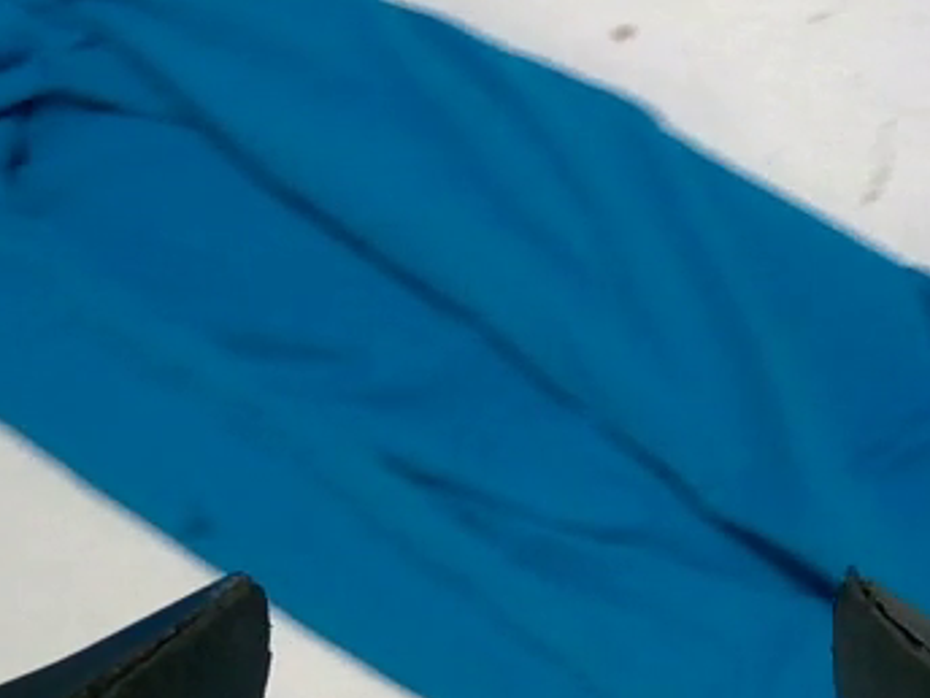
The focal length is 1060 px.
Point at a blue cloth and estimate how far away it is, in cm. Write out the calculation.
Pixel: (369, 298)
Opposite edges: (191, 546), (456, 28)
Span in pixels = √((456 − 191)² + (546 − 28)²) = 582 px
Physical span ≈ 21.1 cm
Distance = focal length × physical span / span in pixels = 1060 × 21.1 / 582 = 38.4 cm
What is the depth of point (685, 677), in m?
0.36
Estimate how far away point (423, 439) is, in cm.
37.6
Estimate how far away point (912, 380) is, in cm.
36.6
